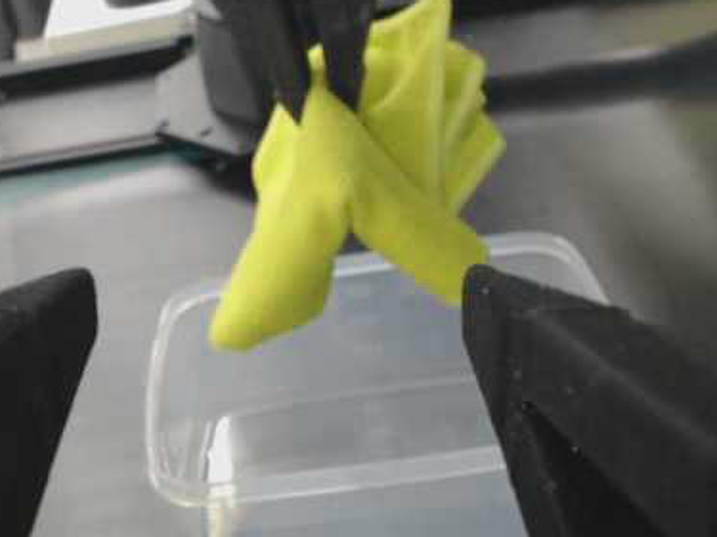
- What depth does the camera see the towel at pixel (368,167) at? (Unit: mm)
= 389
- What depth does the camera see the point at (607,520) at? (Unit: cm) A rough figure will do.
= 13
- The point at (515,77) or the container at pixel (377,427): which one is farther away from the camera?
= point at (515,77)
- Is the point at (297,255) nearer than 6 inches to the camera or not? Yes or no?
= No
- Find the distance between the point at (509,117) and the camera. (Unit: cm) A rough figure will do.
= 75
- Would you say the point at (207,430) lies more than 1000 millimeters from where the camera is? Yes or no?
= No
